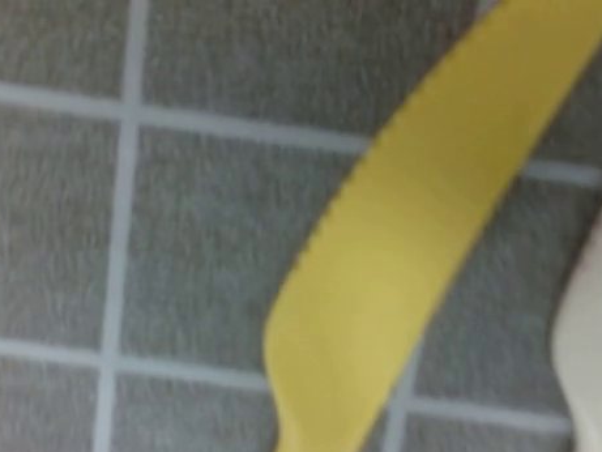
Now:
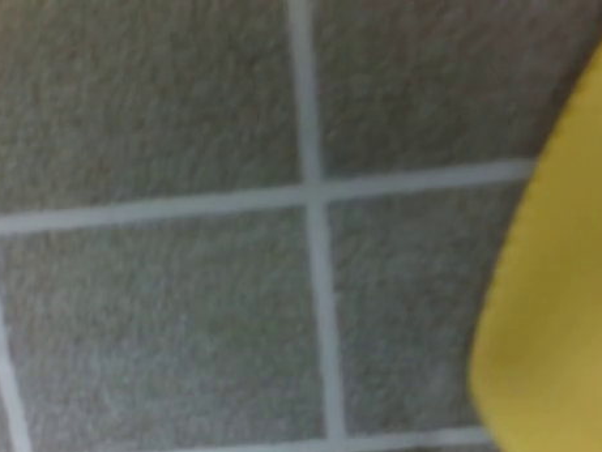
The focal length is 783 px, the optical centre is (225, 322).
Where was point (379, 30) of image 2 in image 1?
out of view
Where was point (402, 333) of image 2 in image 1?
[186, 273]
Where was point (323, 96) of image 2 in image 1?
[149, 27]
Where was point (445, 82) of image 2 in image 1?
[263, 45]
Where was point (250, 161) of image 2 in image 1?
[71, 71]
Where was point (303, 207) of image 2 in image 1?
[114, 129]
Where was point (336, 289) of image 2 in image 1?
[132, 216]
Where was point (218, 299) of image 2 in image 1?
[19, 198]
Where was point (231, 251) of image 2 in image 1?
[39, 154]
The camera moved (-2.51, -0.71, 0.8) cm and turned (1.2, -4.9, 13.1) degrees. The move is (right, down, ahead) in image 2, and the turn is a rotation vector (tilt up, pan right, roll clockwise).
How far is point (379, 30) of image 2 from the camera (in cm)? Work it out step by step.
Same point in image 1: out of view, so can't triangulate
Estimated depth ≈ 11.1 cm
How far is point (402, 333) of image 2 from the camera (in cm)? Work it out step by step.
Same point in image 1: (186, 273)
Lens distortion: small
Without the rotation = (186, 273) rotated by (-1.2, 4.9, -13.1) degrees = (244, 292)
Shift in x = 244 - 402 = -158 px
Pixels from centre = 244 - 225 = 19 px
Depth = (focal length × move right - pixels from centre × move ahead) / shift = (783 × (-2.51) - 19 × 0.8) / (-158) = (-1965.33 - 15.2) / (-158) = -1980.53 / (-158) = 12.5 cm
